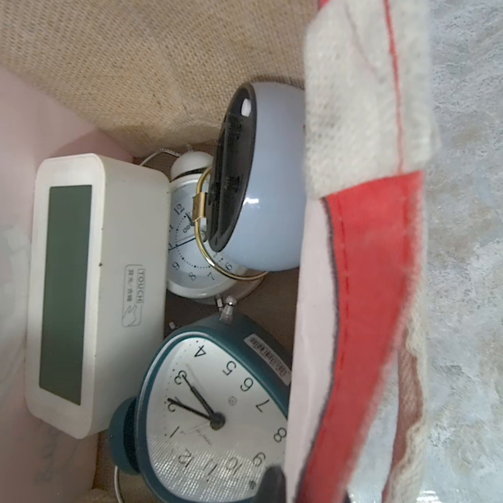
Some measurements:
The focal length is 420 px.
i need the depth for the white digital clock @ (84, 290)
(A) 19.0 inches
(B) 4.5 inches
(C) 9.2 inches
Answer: (C)
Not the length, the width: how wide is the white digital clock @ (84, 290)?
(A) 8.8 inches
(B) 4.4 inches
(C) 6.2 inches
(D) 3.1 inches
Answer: (D)
